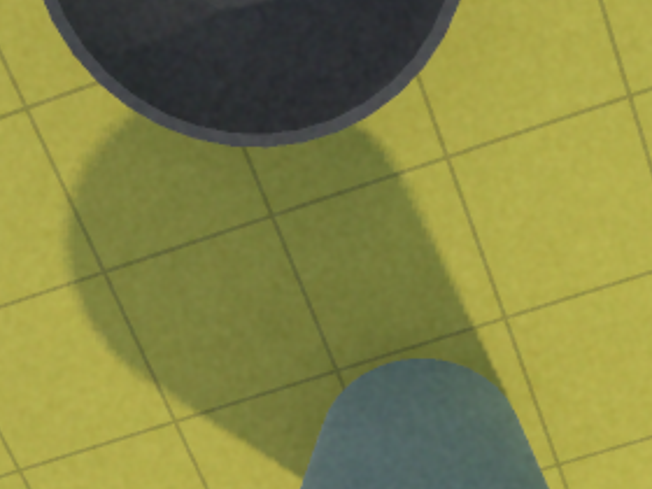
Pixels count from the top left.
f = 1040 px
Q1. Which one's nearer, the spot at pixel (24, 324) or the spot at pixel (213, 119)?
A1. Looking at the spot at pixel (24, 324) and the spot at pixel (213, 119), the camera sits closer to the spot at pixel (213, 119).

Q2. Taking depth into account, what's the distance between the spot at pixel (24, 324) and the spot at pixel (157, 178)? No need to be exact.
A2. The distance separating the spot at pixel (24, 324) and the spot at pixel (157, 178) is roughly 0.06 m.

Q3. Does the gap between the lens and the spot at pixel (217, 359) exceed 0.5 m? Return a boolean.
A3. False

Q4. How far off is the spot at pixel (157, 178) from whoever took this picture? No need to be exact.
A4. The spot at pixel (157, 178) appears at a camera distance of 0.27 m.

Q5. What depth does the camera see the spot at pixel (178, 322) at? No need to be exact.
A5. Relative to the camera, the spot at pixel (178, 322) sits at a depth of 0.28 m.

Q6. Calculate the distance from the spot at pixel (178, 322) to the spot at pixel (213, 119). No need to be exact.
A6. The actual distance between the spot at pixel (178, 322) and the spot at pixel (213, 119) is close to 0.07 m.

